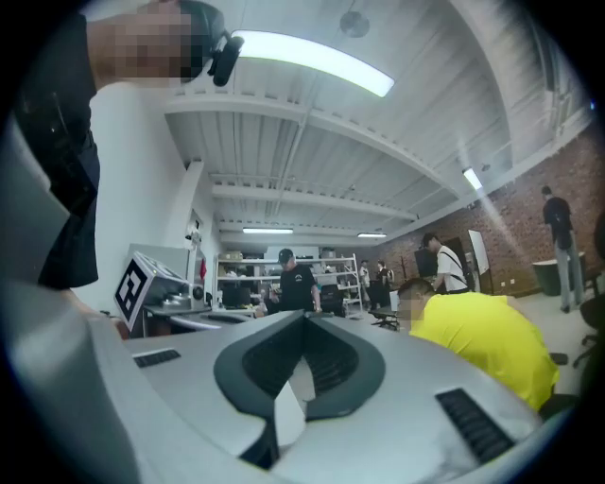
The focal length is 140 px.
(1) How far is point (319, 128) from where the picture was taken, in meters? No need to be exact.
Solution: 1.46 meters
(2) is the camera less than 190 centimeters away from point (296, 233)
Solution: no
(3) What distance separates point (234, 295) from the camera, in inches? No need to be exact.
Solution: 112 inches
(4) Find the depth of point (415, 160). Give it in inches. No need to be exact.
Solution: 66 inches
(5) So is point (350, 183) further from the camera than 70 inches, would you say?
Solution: yes
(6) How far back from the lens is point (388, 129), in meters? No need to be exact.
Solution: 1.40 meters
